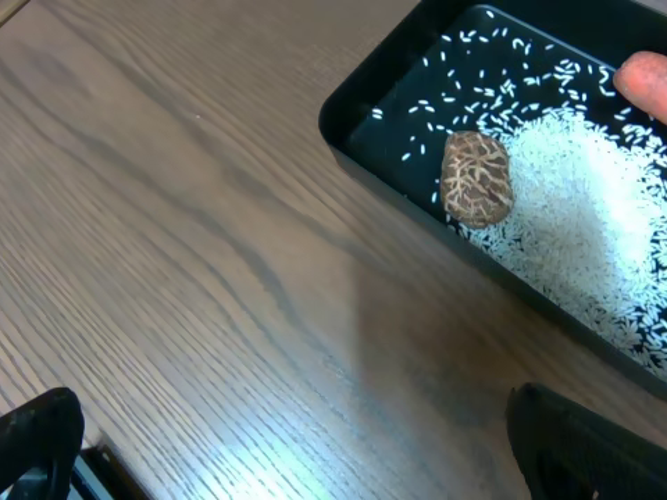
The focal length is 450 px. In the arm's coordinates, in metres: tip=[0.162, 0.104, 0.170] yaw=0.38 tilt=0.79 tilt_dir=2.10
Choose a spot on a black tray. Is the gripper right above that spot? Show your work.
Black tray: pixel (602, 29)
Going straight down, the gripper lands at: (336, 404)
Offset right in the picture ≈ 0.176 m
Offset up in the picture ≈ 0.229 m
Picture right, in the arm's axes = (cos(yaw), sin(yaw)) = (cos(0.38), sin(0.38)) = (0.929, 0.371)
Picture up, in the arm's axes = (-sin(yaw), cos(yaw)) = (-0.371, 0.929)
Move = offset right * picture right + offset up * picture up = 0.176 * (0.929, 0.371) + 0.229 * (-0.371, 0.929) = (0.079, 0.278) m
Goal = tip + move = (0.162, 0.104) + (0.079, 0.278) = (0.241, 0.382) m
Length of the move = sqrt(0.079^2 + 0.278^2) = 0.289 m
Lined up (within 0.02 m)? 0.289 >= 0.02, so no
